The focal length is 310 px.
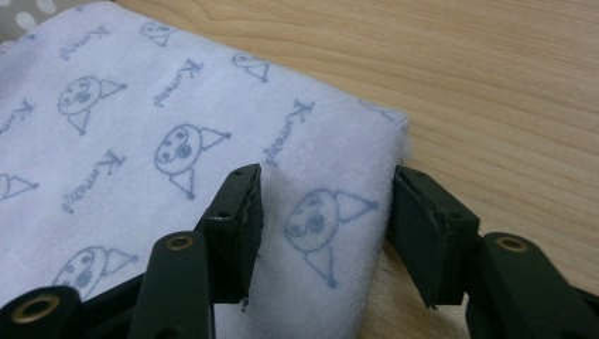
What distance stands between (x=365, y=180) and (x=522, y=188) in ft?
0.22

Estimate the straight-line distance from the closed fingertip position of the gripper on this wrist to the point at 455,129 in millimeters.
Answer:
61

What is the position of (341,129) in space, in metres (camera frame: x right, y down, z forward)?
(0.013, -0.012, 0.095)

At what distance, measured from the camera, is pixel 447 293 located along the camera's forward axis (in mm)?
68

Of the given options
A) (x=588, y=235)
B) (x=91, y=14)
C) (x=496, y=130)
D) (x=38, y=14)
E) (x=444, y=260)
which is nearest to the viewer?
(x=444, y=260)

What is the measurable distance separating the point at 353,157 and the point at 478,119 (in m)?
0.07

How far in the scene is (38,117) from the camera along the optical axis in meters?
0.13

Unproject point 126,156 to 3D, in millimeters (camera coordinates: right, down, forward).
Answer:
(-65, -5, 116)

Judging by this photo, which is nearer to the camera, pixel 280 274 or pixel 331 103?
pixel 280 274

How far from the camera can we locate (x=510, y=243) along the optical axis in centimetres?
6.3

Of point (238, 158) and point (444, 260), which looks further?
point (238, 158)

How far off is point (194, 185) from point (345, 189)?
0.173ft

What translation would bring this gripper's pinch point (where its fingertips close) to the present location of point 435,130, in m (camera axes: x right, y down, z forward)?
(0.048, -0.022, 0.014)

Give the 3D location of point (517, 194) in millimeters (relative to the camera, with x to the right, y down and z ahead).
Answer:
(79, 9, 110)

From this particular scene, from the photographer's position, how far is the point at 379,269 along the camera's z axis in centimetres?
10.6

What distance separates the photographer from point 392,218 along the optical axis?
0.09 meters

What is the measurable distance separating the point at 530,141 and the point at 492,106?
0.066ft

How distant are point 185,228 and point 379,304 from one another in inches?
2.67

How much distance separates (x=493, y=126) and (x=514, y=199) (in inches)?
1.24

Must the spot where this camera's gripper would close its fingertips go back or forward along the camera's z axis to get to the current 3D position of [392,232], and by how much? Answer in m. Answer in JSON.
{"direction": "back", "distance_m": 0.023}

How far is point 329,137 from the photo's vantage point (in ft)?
0.32

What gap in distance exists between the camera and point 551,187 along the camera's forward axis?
10.9 cm

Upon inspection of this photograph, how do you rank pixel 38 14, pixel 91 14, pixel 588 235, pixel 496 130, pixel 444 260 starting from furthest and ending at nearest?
pixel 38 14, pixel 91 14, pixel 496 130, pixel 588 235, pixel 444 260

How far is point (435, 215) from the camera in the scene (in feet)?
0.22

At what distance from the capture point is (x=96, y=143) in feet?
0.40

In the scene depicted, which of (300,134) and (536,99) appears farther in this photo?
(536,99)

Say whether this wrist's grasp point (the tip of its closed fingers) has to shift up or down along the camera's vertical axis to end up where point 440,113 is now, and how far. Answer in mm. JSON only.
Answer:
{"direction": "up", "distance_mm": 30}
